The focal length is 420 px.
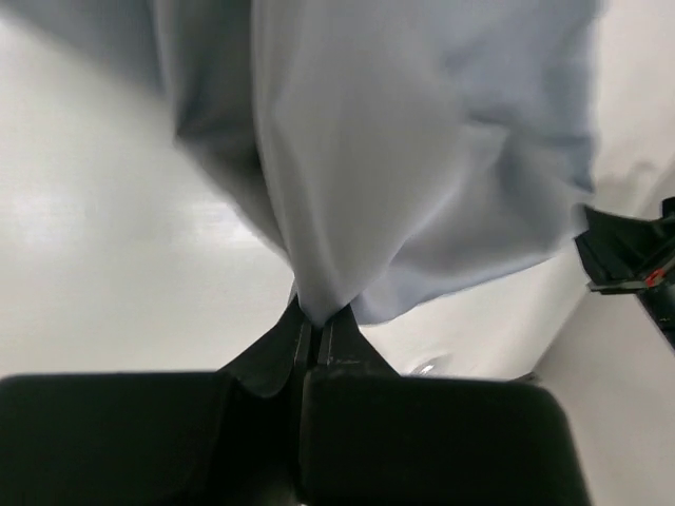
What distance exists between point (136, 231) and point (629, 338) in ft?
2.473

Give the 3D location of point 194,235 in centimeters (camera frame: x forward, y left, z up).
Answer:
(23.3, 8.0, 1.2)

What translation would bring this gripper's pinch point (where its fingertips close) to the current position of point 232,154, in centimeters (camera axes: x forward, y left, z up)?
(5.1, 4.5, 6.6)

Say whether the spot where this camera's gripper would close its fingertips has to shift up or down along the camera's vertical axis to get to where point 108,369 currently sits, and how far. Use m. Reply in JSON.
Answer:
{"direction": "down", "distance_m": 0.053}

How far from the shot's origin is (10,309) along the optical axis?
202 millimetres

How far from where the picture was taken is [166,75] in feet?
0.580

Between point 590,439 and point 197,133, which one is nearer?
point 197,133

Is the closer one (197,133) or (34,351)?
(197,133)

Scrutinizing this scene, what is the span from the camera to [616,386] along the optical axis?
2.268 ft

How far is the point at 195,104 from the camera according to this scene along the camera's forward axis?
18.7cm

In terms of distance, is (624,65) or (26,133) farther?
(624,65)

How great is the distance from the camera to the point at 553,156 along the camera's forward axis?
35.1cm

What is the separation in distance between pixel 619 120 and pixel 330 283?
0.418m

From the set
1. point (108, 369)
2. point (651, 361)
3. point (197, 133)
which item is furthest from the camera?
point (651, 361)

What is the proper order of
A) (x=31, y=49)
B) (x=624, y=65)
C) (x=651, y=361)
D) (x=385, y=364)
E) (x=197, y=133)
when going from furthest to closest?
(x=651, y=361)
(x=624, y=65)
(x=197, y=133)
(x=31, y=49)
(x=385, y=364)

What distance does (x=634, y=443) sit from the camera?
26.58 inches

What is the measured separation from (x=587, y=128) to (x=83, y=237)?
1.324ft

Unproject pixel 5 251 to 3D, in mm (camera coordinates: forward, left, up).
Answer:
(187, 151, 3)

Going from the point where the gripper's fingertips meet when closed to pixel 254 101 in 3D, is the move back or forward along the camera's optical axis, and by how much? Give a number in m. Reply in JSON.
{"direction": "forward", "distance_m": 0.040}

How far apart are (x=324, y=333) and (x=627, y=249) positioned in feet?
1.295

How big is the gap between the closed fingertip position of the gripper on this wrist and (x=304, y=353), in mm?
57

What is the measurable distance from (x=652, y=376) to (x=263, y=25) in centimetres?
76.7

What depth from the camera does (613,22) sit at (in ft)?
1.044

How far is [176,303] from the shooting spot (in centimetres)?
25.3

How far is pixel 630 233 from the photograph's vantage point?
39.0 centimetres

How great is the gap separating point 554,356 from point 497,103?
639 millimetres

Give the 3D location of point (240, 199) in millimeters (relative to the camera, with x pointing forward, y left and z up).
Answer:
(223, 52, 31)
